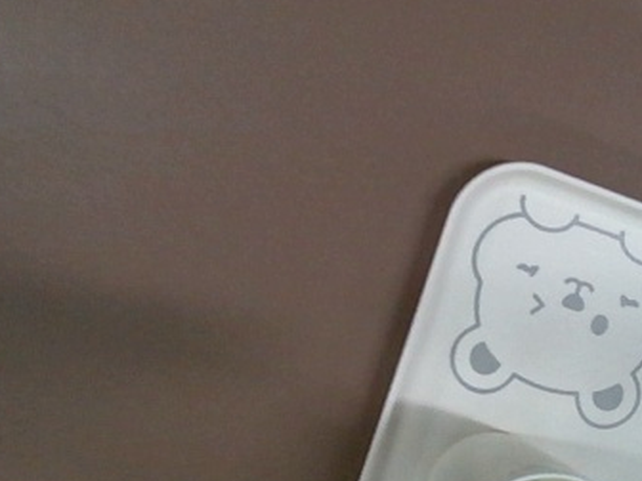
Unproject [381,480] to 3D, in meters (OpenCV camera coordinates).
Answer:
(0.026, 0.105, 0.322)

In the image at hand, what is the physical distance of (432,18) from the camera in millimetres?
319

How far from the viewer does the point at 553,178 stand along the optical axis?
0.31 m

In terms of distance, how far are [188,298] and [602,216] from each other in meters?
0.18

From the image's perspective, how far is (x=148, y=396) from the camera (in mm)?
324

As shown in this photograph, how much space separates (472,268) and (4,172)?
195 mm

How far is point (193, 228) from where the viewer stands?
0.32 m

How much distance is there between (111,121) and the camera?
319 millimetres

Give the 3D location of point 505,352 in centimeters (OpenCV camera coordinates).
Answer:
(8.2, 5.0, 32.2)

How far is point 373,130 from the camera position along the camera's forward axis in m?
0.32

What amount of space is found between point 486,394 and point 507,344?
0.02m

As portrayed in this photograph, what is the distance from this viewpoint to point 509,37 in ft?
1.05

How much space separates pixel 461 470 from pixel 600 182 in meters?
0.14

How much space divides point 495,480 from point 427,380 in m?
0.07

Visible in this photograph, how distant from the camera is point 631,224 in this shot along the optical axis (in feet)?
1.05

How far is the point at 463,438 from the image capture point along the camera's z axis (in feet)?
1.06

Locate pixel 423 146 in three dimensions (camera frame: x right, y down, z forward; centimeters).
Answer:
(4.5, -4.1, 32.1)

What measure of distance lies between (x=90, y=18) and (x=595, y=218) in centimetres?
22.7
